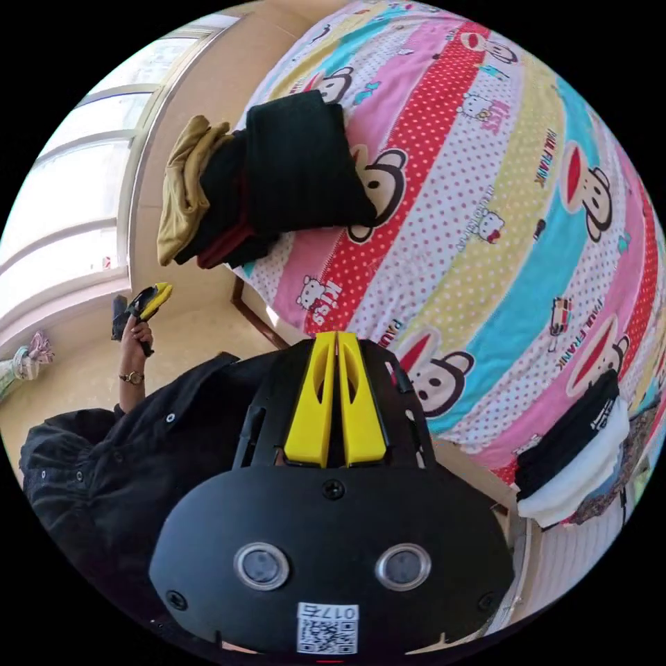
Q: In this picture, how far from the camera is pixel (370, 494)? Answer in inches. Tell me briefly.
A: In camera coordinates, pixel (370, 494) has a depth of 1.7 inches.
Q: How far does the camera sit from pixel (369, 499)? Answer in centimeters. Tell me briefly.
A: In this image, the depth of pixel (369, 499) is roughly 4.2 centimeters.
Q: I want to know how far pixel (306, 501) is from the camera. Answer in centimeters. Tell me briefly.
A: Pixel (306, 501) is at a depth of 4.1 centimeters.
